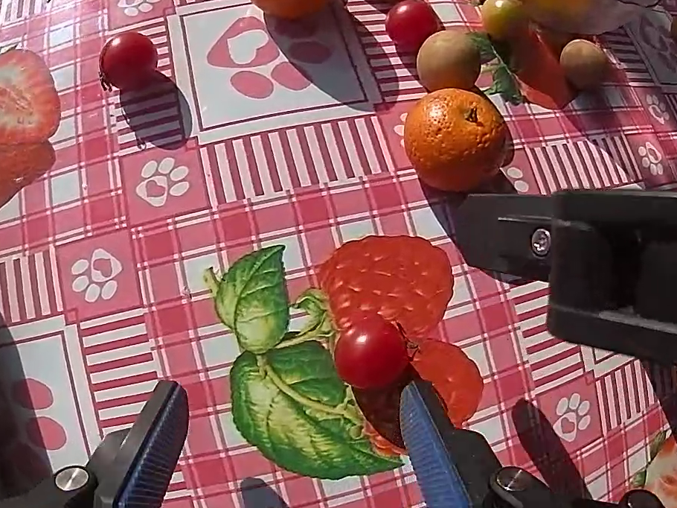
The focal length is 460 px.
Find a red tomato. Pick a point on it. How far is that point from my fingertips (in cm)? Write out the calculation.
Where the fingertips would meet: at (293, 390), depth ≈ 13.1 cm
Red tomato: at (370, 351), depth ≈ 13.3 cm
Forward = object depth − fingertip depth = 13.3 − 13.1 = 0.2 cm
Right of the fingertips ≈ 2.3 cm
Down from the fingertips ≈ -1.1 cm
Total distance = √(forward² + right² + down²) = √(0.2² + 2.3² + (-1.1)²) = 2.6 cm
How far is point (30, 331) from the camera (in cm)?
14.4
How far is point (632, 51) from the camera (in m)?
0.190
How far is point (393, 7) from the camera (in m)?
0.163
